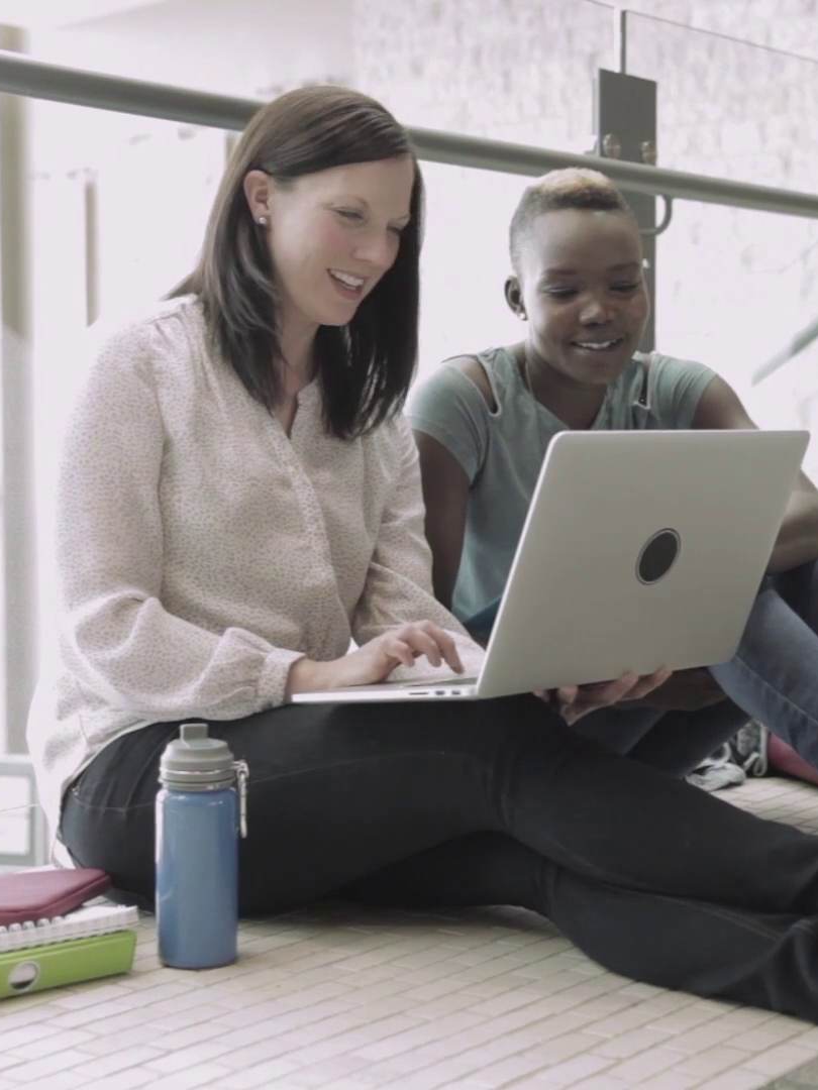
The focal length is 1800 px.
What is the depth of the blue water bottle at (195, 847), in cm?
143.8
